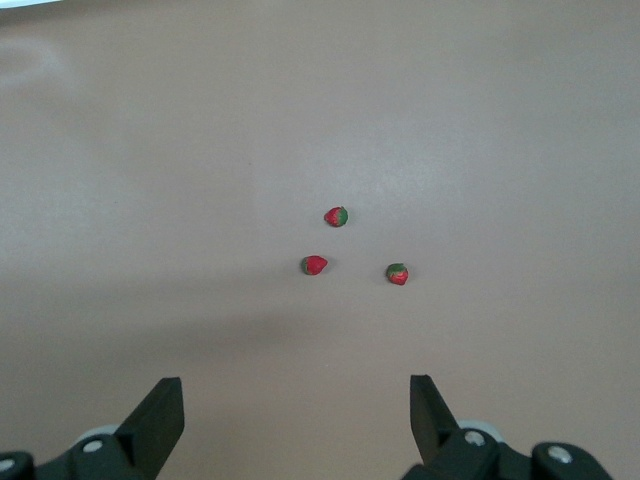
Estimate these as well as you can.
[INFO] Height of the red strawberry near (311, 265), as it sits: 0.7 in.
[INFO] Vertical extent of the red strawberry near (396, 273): 0.8 in.
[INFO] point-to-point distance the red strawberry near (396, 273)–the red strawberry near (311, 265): 5.4 in.
